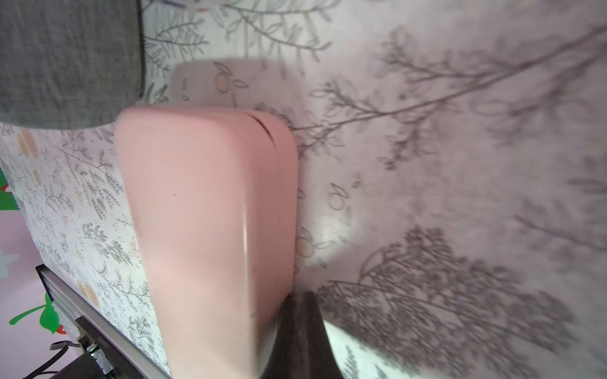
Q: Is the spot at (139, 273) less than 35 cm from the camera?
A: Yes.
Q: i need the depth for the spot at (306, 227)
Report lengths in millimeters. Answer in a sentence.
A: From where the picture was taken, the spot at (306, 227) is about 89 mm away.
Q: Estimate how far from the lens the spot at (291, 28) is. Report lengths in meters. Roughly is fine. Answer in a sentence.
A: The camera sees the spot at (291, 28) at a depth of 0.07 m.
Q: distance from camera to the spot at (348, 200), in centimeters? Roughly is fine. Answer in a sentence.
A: In this image, the depth of the spot at (348, 200) is roughly 8 cm.
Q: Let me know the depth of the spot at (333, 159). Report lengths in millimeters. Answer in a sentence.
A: The distance from the camera to the spot at (333, 159) is 76 mm.
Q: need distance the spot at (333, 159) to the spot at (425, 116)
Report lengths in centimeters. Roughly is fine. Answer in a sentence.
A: The direct distance between the spot at (333, 159) and the spot at (425, 116) works out to 3 cm.
